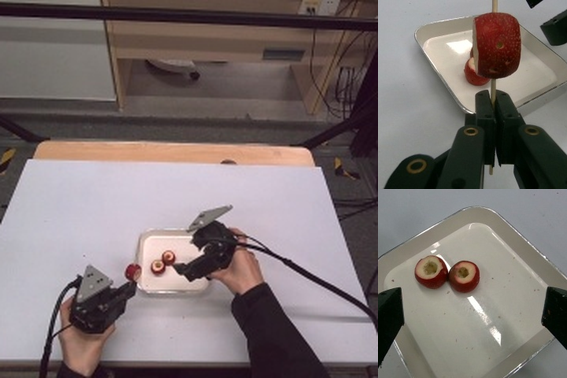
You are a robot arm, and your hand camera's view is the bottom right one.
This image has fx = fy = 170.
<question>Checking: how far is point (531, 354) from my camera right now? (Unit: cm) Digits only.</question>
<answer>13.0</answer>
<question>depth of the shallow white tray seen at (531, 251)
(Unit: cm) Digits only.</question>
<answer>16.9</answer>
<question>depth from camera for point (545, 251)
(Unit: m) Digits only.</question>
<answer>0.187</answer>
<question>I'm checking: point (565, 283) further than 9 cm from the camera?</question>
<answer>yes</answer>
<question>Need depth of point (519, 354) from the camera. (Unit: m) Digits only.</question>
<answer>0.138</answer>
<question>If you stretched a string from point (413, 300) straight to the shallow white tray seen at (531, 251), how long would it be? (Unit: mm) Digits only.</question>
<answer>122</answer>
